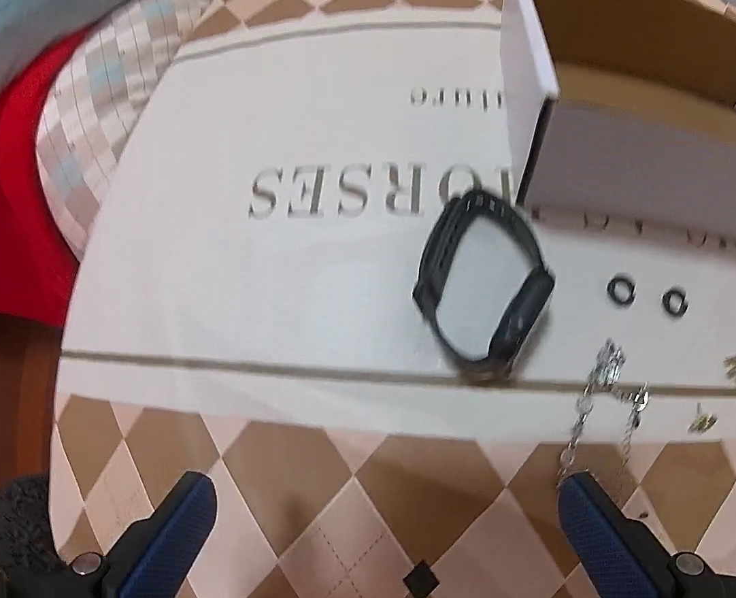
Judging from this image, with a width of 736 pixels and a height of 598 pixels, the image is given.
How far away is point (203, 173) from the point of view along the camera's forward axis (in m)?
0.216

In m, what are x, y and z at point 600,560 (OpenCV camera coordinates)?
(0.055, 0.059, 0.072)

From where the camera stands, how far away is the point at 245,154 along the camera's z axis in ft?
0.703

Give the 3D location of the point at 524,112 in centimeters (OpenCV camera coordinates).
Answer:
(6.1, -7.7, 14.9)

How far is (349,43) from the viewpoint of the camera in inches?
9.20

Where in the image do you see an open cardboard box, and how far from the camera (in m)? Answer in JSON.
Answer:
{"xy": [675, 157], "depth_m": 0.120}

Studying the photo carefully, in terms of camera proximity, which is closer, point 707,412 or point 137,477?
point 707,412

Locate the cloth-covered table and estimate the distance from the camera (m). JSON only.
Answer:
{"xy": [314, 368], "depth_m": 0.170}

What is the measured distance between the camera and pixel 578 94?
194 mm

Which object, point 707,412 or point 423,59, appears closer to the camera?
point 707,412

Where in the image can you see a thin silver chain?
(585, 404)

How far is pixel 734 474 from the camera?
0.123 m

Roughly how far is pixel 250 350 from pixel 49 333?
34.58 inches

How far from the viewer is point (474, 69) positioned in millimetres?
211

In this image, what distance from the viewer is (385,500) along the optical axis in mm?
149

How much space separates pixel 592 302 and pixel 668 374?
0.048 metres

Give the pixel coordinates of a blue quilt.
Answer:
(8, 28)

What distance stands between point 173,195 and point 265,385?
0.126 meters

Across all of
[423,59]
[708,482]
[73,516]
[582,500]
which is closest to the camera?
[582,500]

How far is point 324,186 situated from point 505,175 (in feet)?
0.285

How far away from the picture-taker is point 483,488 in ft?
0.473

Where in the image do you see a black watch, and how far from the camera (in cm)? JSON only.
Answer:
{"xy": [484, 286], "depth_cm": 17.0}
